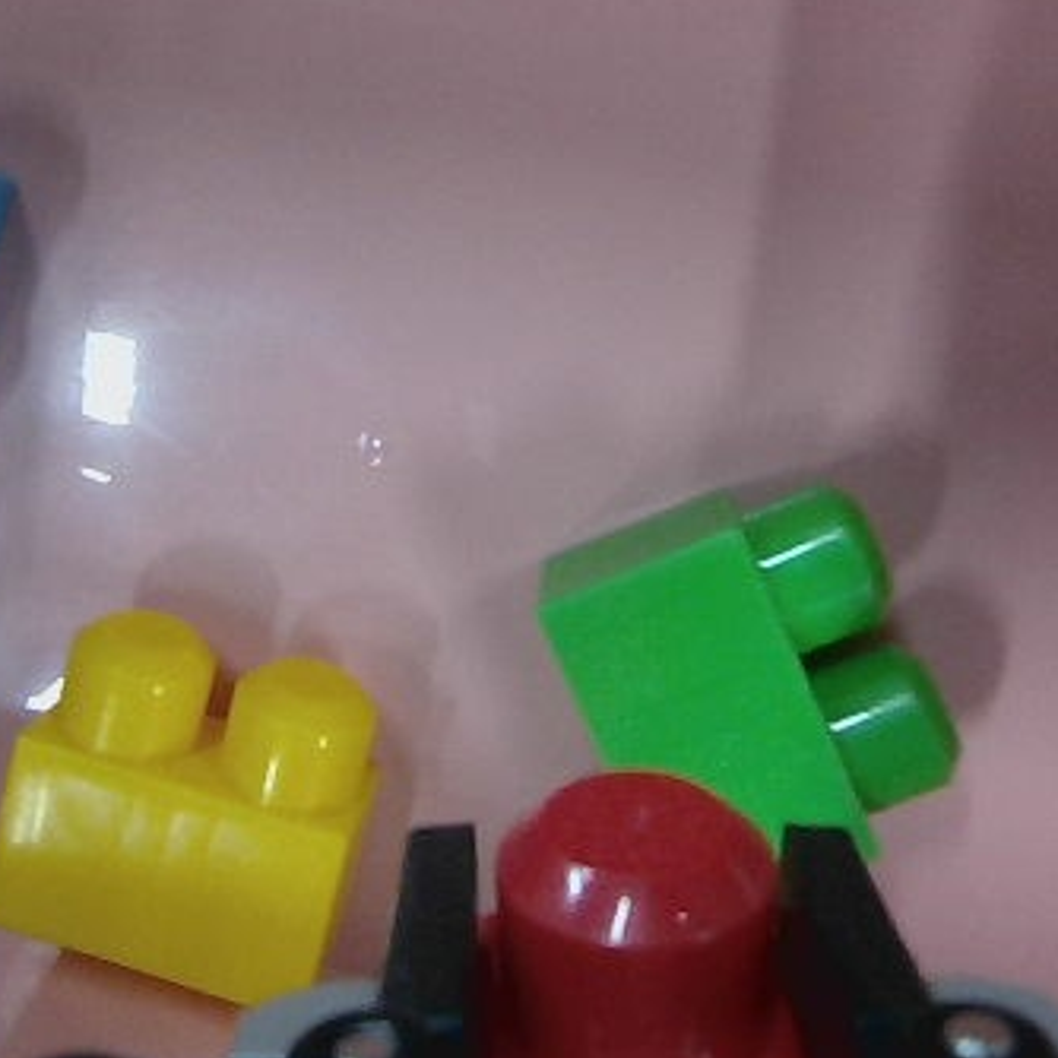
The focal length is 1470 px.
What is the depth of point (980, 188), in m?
0.265
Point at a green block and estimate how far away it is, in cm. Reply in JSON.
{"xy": [685, 622], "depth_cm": 24.8}
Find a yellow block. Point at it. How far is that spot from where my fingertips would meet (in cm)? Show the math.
Where the fingertips would meet: at (628, 916), depth ≈ 16.0 cm
Yellow block: at (172, 844), depth ≈ 26.4 cm
Ahead = object depth - fingertip depth = 26.4 - 16.0 = 10.4 cm
Right of the fingertips ≈ -7.4 cm
Down from the fingertips ≈ 2.4 cm
Distance = √(ahead² + right² + down²) = √(10.4² + (-7.4)² + 2.4²) = 13.0 cm
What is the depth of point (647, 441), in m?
0.277
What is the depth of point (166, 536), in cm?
28.8
